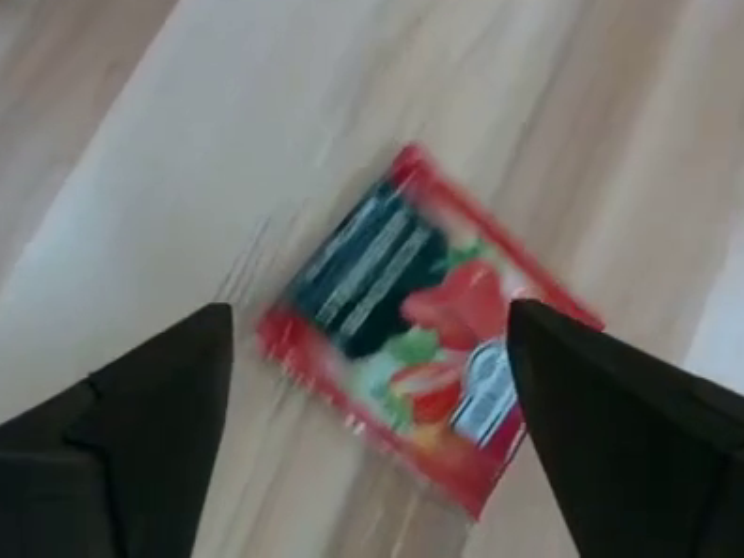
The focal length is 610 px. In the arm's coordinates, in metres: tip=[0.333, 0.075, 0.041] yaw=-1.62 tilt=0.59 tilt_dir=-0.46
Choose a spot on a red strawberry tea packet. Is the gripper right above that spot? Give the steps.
Red strawberry tea packet: pixel (384, 325)
Going straight down, the gripper lands at: (316, 334)
Offset right in the picture ≈ 0.018 m
Offset up in the picture ≈ 0.002 m
Picture right, in the arm's axes = (cos(yaw), sin(yaw)) = (cos(-1.62), sin(-1.62)) = (-0.049, -0.999)
Picture up, in the arm's axes = (-sin(yaw), cos(yaw)) = (0.999, -0.049)
Move = offset right × picture right + offset up × picture up = 0.018 × (-0.049, -0.999) + 0.002 × (0.999, -0.049) = (0.001, -0.018) m
New position = tip + move = (0.333, 0.075) + (0.001, -0.018) = (0.334, 0.057) m
Length of the move = √(0.001² + (-0.018)²) = 0.018 m
Lined up (within 0.02 m)? 0.018 < 0.02, so yes
